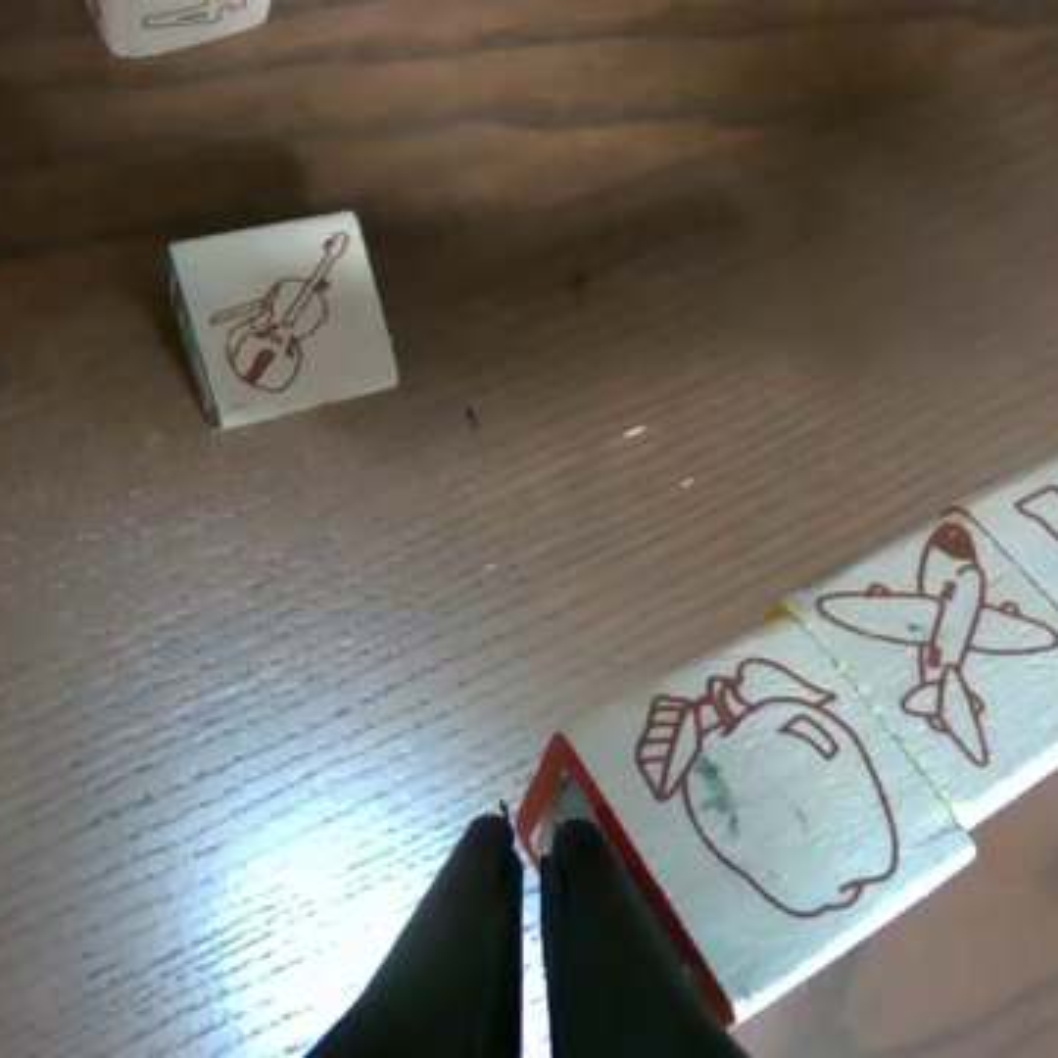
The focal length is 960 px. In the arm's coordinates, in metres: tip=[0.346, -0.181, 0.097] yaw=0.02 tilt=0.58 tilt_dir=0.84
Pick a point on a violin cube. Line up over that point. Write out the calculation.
Violin cube: pixel (271, 283)
Where the gripper would land: (319, 676)
Error right in the picture: about -0.014 m
Error up in the picture: about 0.070 m
Picture right, in the arm's axes = (cos(yaw), sin(yaw)) = (cos(0.02), sin(0.02)) = (1.000, 0.020)
Picture up, in the arm's axes = (-sin(yaw), cos(yaw)) = (-0.020, 1.000)
Move = error right * picture right + error up * picture up = -0.014 * (1.000, 0.020) + 0.070 * (-0.020, 1.000) = (-0.015, 0.070) m
Goal = tip + move = (0.346, -0.181) + (-0.015, 0.070) = (0.331, -0.111) m
Distance to move = sqrt((-0.015)^2 + 0.070^2) = 0.072 m
Lined up already (within 0.02 m)? 0.072 >= 0.02, so no
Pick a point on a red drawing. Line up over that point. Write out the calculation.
Red drawing: pixel (759, 759)
Where the gripper would land: (319, 676)
Error right in the picture: about 0.018 m
Error up in the picture: about 0.012 m (measured in the arm's xy plane; from this camera angle, the point appears below the landing spot)
Picture right, in the arm's axes = (cos(yaw), sin(yaw)) = (cos(0.02), sin(0.02)) = (1.000, 0.020)
Picture up, in the arm's axes = (-sin(yaw), cos(yaw)) = (-0.020, 1.000)
Move = error right * picture right + error up * picture up = 0.018 * (1.000, 0.020) + 0.012 * (-0.020, 1.000) = (0.018, 0.012) m
Goal = tip + move = (0.346, -0.181) + (0.018, 0.012) = (0.364, -0.169) m
Distance to move = sqrt(0.018^2 + 0.012^2) = 0.022 m
Lined up already (within 0.02 m)? 0.022 >= 0.02, so no
